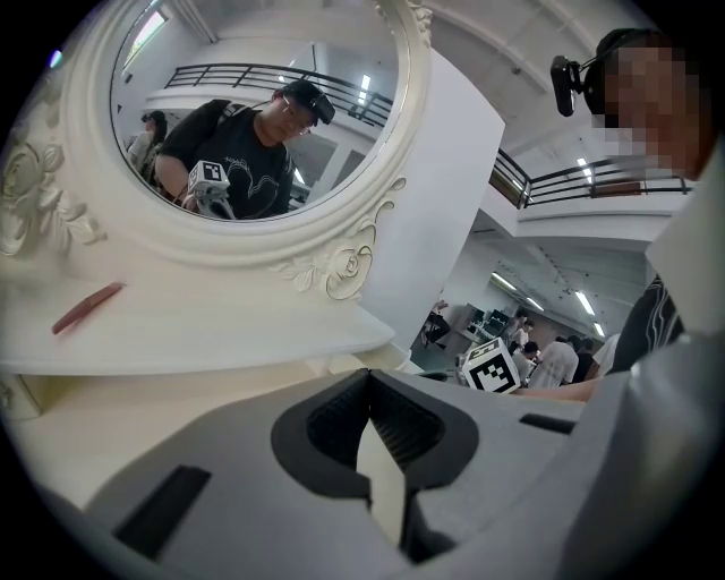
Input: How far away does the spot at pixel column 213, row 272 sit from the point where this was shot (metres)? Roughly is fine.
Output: Depth: 0.18 m.
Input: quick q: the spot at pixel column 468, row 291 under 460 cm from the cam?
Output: yes
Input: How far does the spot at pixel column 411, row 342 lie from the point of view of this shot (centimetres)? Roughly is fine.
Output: 75 cm, roughly.
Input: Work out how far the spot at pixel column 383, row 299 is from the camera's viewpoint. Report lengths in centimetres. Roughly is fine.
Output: It's about 65 cm away.
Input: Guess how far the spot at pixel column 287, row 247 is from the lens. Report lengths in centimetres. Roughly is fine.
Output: 23 cm, roughly.
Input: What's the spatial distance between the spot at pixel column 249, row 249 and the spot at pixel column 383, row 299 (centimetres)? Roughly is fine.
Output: About 51 cm, straight-line.
